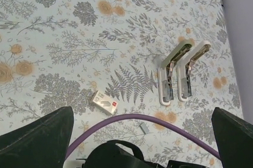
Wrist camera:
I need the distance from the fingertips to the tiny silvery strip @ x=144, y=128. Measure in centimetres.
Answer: 43.1 cm
